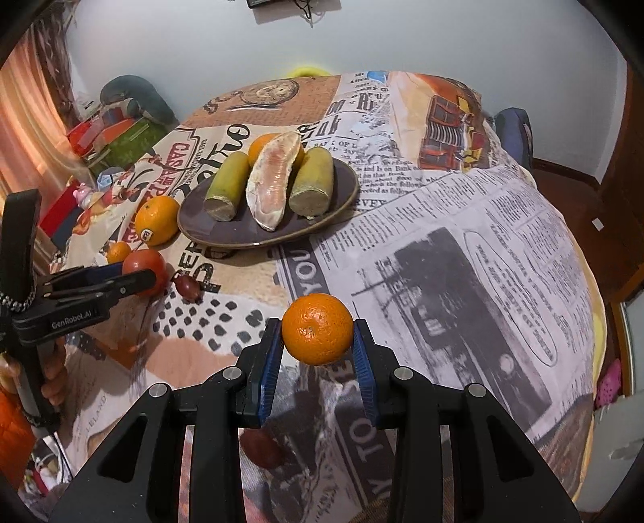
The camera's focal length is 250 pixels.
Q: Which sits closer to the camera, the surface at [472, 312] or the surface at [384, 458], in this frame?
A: The surface at [384, 458].
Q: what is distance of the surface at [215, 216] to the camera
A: 23.5 centimetres.
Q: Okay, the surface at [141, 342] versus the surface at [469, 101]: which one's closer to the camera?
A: The surface at [141, 342].
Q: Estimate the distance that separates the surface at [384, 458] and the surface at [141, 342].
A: 21.0 centimetres.
